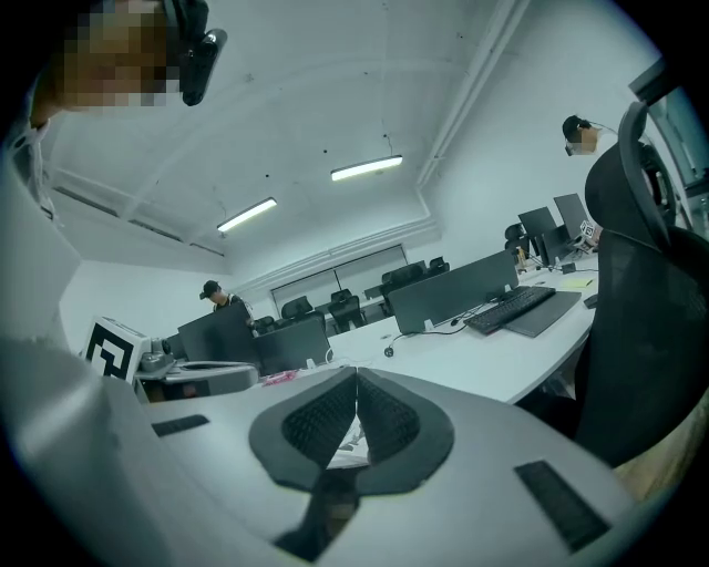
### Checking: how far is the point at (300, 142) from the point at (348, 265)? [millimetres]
As the crow flies, the point at (300, 142) to the point at (348, 265) is 2729 millimetres.

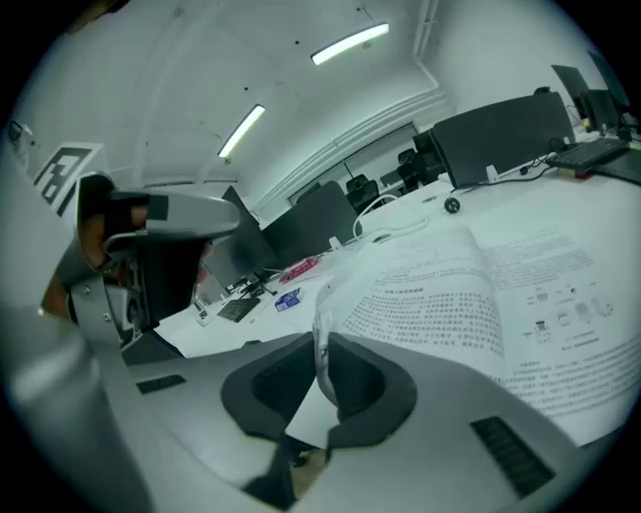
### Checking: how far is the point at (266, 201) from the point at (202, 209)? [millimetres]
As the crow flies, the point at (266, 201) to the point at (202, 209) is 4125 millimetres.

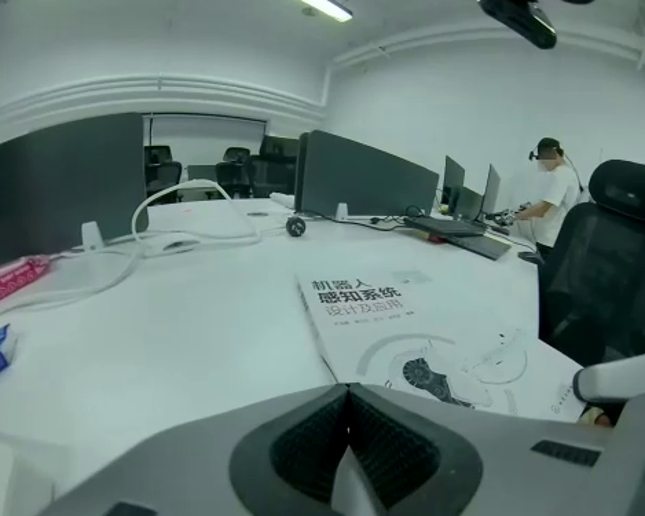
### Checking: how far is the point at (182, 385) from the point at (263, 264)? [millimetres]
As the crow flies, the point at (182, 385) to the point at (263, 264) is 204 millimetres.

